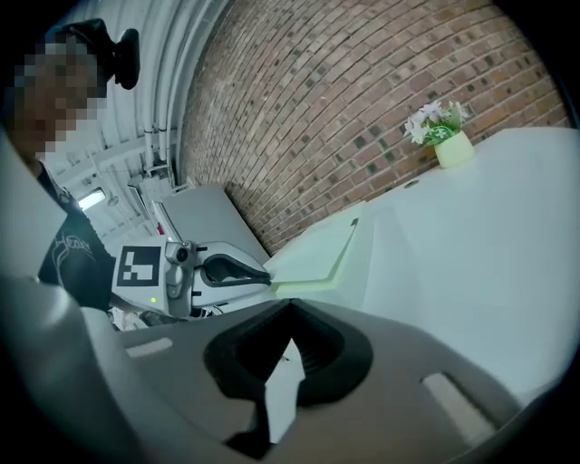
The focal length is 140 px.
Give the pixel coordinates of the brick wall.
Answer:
[362,91]

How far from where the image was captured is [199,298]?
13.8cm

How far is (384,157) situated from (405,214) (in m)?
0.330

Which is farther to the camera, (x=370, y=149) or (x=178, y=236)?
(x=178, y=236)

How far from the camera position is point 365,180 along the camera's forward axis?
52.7 cm

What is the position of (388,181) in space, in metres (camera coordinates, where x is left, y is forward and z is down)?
(-0.406, 0.473, -0.207)

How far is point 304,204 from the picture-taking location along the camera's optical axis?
770 millimetres

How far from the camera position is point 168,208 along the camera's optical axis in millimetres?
751

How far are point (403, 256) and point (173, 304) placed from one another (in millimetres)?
316

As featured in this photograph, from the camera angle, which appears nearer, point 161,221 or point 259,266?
point 259,266

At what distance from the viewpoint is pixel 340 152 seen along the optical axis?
0.529 metres

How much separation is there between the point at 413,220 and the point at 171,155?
2.691 m

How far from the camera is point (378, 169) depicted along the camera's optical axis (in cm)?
47.4

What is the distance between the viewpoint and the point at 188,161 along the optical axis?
1.392 m

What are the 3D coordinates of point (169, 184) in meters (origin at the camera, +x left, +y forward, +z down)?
(2.021, 1.821, -0.808)

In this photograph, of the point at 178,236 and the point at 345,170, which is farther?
the point at 178,236

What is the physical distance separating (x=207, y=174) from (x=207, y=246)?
56.89 inches

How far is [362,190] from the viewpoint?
1.824 feet
